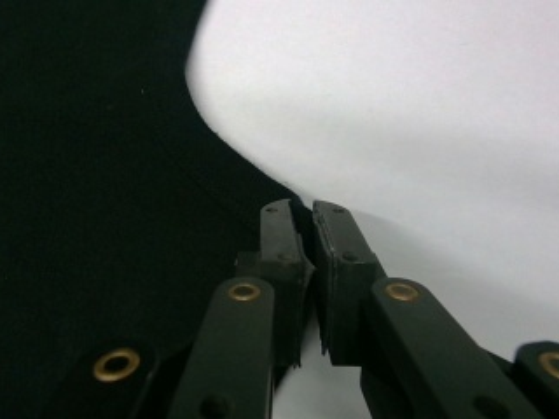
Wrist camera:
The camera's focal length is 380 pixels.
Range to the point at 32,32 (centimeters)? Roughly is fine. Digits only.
16

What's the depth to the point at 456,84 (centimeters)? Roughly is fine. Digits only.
13

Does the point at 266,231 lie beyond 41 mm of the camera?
yes

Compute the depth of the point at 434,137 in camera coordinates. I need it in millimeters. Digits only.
124

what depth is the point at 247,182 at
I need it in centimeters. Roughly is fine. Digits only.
12

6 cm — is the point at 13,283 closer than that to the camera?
no

